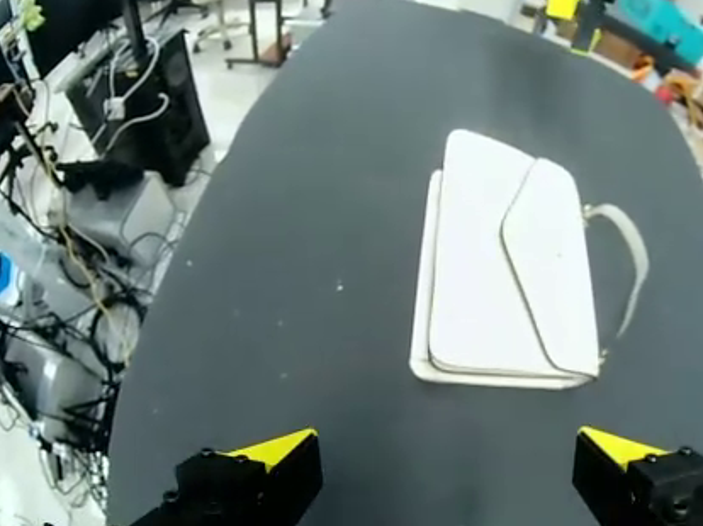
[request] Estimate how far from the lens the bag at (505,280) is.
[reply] around 0.224 m
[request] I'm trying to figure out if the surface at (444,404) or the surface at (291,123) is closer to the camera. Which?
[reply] the surface at (444,404)
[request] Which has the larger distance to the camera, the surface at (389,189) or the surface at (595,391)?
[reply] the surface at (389,189)
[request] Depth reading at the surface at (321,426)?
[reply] around 0.230 m
